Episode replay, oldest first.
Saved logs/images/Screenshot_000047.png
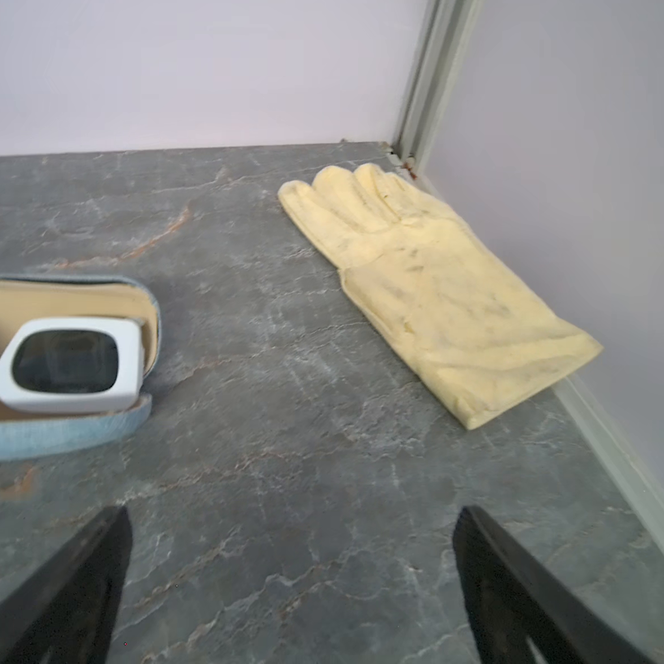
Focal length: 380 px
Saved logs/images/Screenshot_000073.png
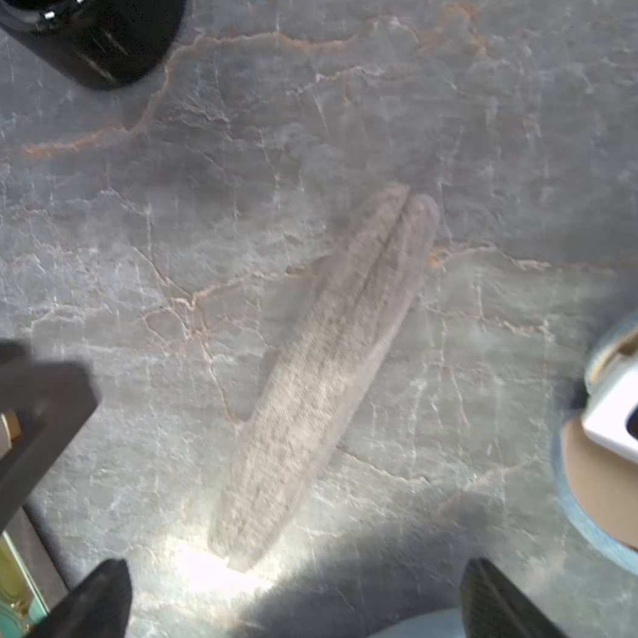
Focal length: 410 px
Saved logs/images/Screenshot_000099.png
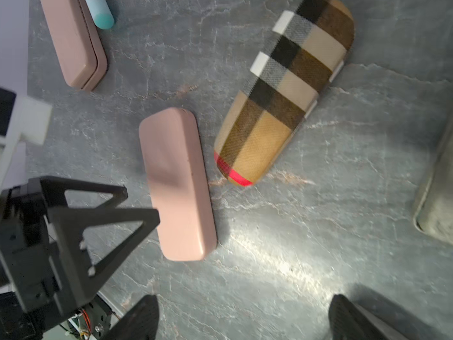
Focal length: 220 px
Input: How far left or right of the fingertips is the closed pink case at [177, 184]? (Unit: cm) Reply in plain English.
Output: Relative to the jaws, the side-to-side position of the closed pink case at [177, 184] is 7.1 cm to the left.
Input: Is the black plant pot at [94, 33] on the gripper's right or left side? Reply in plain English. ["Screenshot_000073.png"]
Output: The black plant pot at [94, 33] is positioned to the gripper's left.
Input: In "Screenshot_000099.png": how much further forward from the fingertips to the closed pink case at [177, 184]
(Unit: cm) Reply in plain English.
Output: Looking down the gripper's axis, the fingertips are behind the closed pink case at [177, 184] by 15.3 cm.
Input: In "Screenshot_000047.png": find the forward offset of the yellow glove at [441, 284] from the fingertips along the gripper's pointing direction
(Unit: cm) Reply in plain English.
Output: In the gripper's forward direction, the gap from the tips to the yellow glove at [441, 284] measures 20.1 cm.
